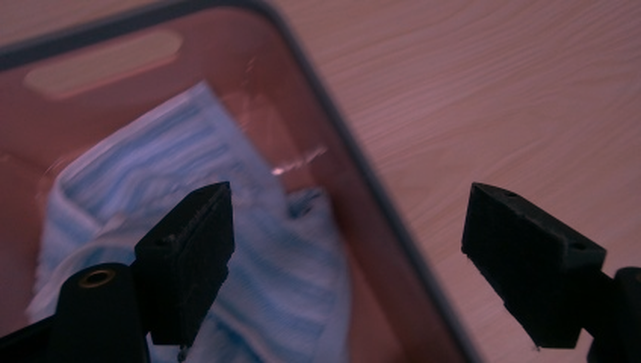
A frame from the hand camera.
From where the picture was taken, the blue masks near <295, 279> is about 20.9 centimetres away.
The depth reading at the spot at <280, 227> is 22.0 centimetres.
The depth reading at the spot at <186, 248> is 6.9 centimetres.
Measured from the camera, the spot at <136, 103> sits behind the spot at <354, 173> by 4.5 centimetres.
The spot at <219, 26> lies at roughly 19.7 centimetres from the camera.
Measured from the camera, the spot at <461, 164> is 25.9 centimetres away.
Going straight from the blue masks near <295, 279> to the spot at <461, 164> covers 15.6 centimetres.
